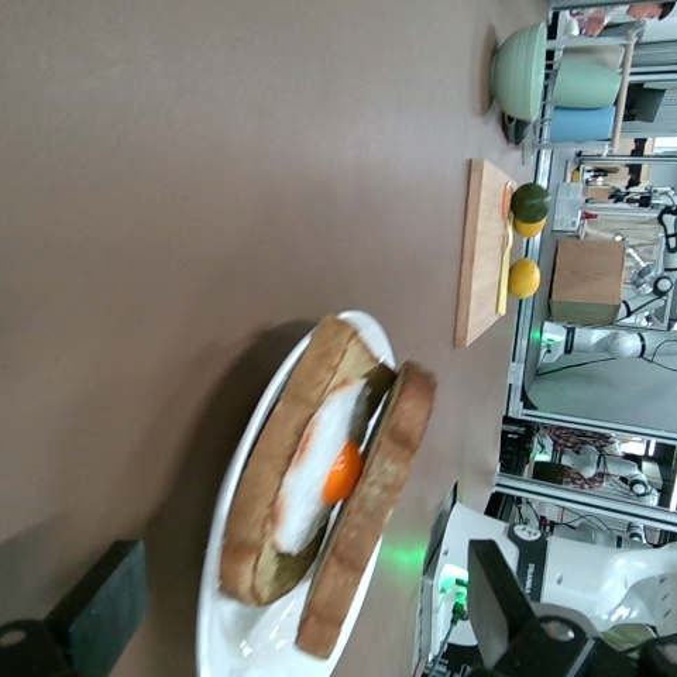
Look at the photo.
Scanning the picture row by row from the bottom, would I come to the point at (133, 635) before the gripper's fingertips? yes
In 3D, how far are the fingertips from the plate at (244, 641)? 12.4 cm
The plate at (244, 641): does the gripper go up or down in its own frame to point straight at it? down
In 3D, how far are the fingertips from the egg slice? 8.2 cm
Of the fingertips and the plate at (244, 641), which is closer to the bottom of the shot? the plate at (244, 641)
